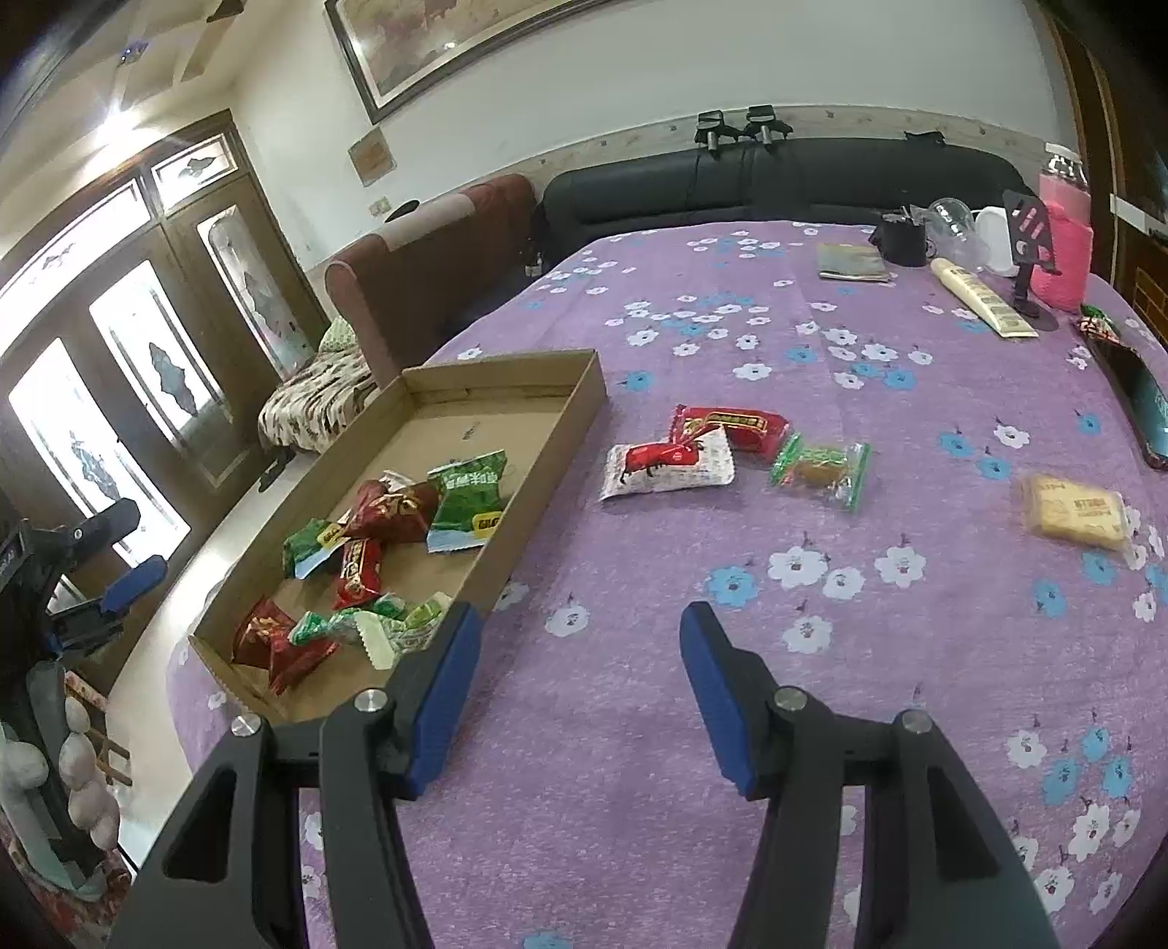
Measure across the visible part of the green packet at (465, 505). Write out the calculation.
True size ~ 4.9 cm
Edge pixels: (465, 548), (466, 460)
Apparent size = sqrt((466 - 465)**2 + (548 - 460)**2) = 88 px
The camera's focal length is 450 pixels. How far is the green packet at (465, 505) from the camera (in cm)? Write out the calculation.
Depth = focal length * true size / apparent size = 450 * 4.9 / 88 = 25.1 cm
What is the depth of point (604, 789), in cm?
13.5
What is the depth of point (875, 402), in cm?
22.9
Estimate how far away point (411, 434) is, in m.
0.361
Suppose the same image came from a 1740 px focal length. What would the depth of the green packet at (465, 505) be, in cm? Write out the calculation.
Depth = focal length * true size / apparent size = 1740 * 4.9 / 88 = 96.9 cm
